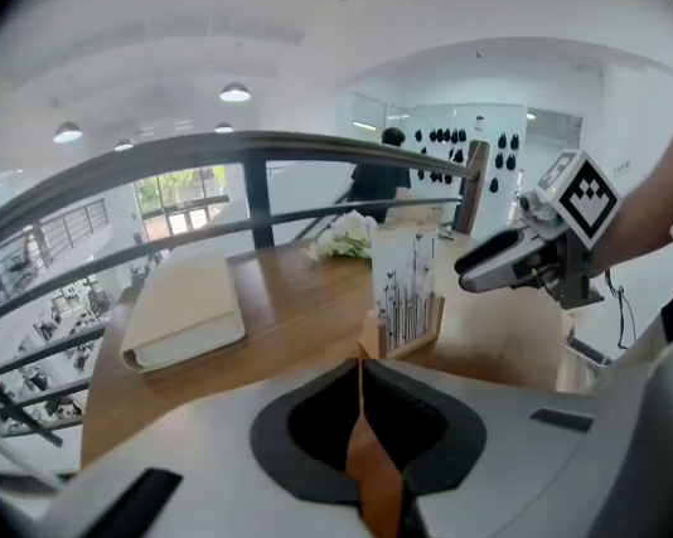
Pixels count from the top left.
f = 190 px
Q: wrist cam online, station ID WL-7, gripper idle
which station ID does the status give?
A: WL-7
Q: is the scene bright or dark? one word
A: bright
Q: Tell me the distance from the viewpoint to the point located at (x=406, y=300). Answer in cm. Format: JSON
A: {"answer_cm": 19}
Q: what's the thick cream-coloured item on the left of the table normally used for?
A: reading, it looks like a book
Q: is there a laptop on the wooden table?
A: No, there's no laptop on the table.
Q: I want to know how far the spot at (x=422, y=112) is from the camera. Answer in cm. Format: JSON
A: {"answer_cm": 289}
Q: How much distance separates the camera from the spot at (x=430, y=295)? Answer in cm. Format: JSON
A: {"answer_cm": 20}
